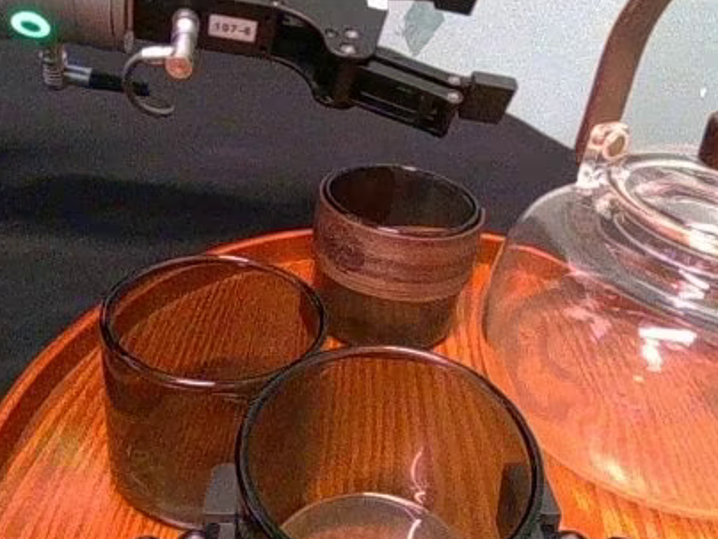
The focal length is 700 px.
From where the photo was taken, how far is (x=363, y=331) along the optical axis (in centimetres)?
30.0

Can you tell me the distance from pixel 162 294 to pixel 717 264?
179 millimetres

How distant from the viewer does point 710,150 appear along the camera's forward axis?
23.6 cm

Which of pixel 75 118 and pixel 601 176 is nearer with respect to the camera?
pixel 601 176

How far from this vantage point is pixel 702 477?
228 millimetres

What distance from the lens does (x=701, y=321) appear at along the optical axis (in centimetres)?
21.9

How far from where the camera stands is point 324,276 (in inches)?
11.88

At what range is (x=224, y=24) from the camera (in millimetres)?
278

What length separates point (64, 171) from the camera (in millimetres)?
429

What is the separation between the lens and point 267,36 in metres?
0.283

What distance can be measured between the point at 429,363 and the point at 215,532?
0.068m

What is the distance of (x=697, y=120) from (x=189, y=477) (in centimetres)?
43.3

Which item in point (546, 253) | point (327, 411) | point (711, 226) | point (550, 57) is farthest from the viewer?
point (550, 57)

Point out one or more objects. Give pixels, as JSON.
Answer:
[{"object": "glass", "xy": [390, 484]}]

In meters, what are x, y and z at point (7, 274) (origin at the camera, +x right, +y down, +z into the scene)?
(-0.165, 0.003, 0.326)

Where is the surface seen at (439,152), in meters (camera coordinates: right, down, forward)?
(0.060, -0.088, 0.526)

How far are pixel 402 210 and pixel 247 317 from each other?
0.122 metres

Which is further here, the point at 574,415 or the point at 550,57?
the point at 550,57
